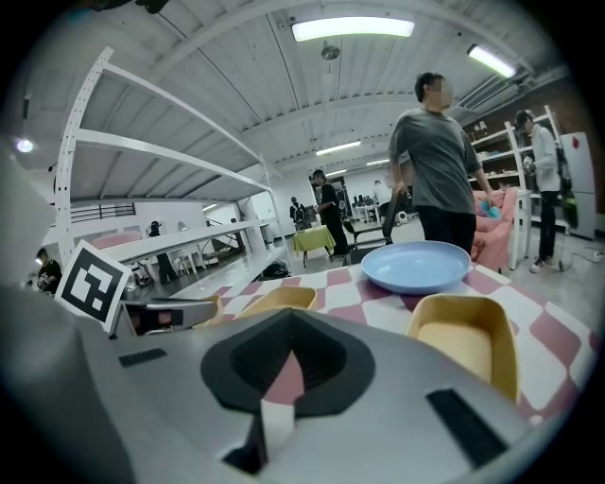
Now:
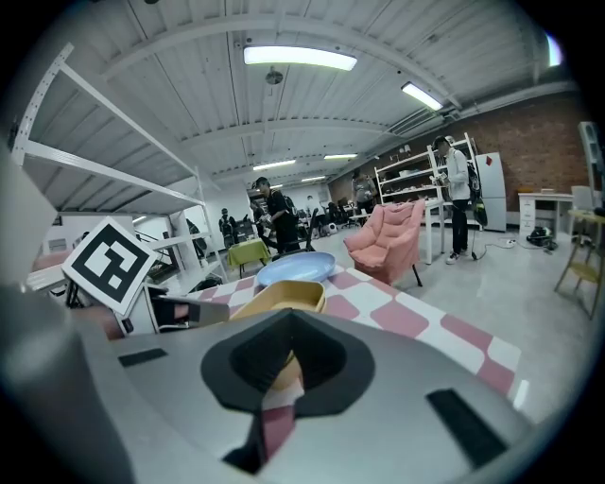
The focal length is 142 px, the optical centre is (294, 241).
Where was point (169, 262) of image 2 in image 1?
[236, 245]
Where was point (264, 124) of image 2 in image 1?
[324, 105]
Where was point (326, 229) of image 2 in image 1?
[396, 218]
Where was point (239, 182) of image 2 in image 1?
[302, 169]
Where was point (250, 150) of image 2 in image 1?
[312, 135]
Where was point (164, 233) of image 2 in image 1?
[232, 220]
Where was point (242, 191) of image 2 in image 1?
[305, 178]
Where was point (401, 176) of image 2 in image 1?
[479, 158]
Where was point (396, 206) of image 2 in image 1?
[485, 194]
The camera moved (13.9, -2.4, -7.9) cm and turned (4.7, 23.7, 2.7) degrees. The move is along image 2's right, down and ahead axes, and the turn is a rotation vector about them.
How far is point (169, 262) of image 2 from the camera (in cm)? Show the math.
Same point in image 1: (236, 245)
Lens distortion: too large to triangulate
Estimated depth: about 367.2 cm
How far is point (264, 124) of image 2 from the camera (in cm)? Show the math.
Same point in image 1: (324, 105)
Lens distortion: too large to triangulate
Estimated depth: about 218.9 cm
